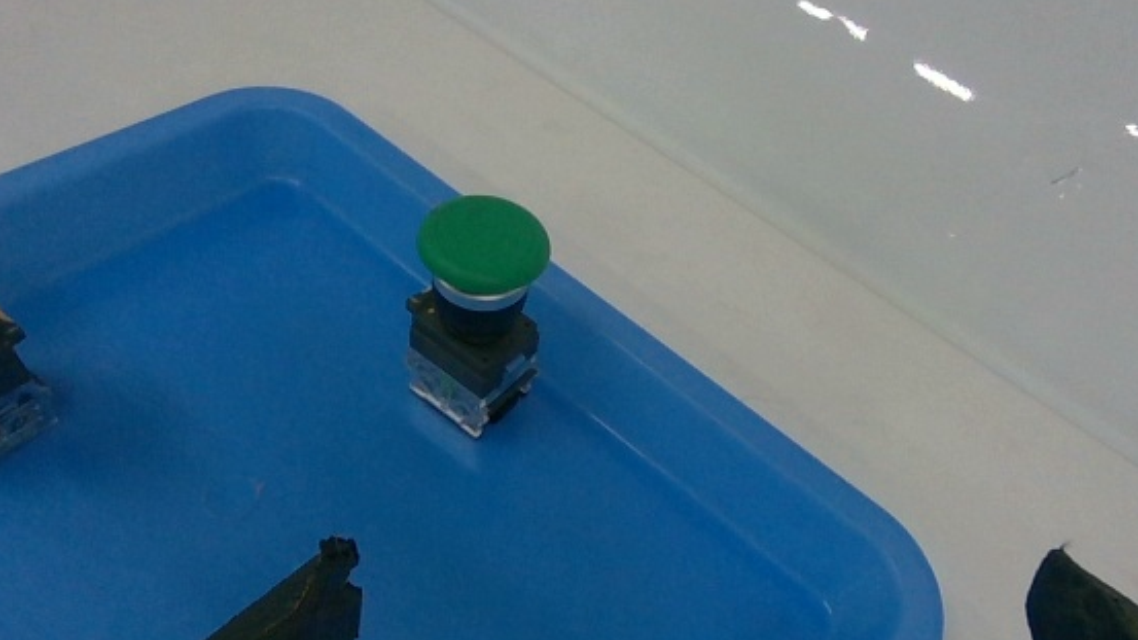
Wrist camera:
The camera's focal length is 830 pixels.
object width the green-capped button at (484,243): 0.04 metres.
